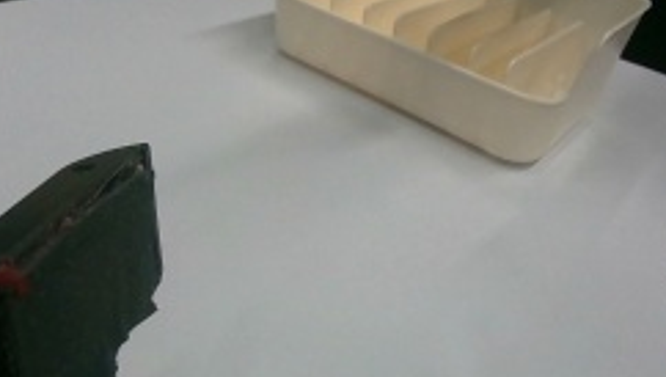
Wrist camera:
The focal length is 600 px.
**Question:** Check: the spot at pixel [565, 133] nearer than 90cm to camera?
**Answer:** yes

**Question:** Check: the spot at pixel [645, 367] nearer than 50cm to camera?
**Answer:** yes

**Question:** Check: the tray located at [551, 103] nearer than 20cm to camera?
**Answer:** no

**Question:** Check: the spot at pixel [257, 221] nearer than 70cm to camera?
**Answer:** yes

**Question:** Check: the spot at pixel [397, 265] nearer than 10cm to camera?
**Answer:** no

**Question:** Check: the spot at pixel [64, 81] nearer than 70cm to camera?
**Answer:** yes

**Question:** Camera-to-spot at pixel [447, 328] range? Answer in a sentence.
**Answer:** The camera is separated from the spot at pixel [447, 328] by 25.0cm.

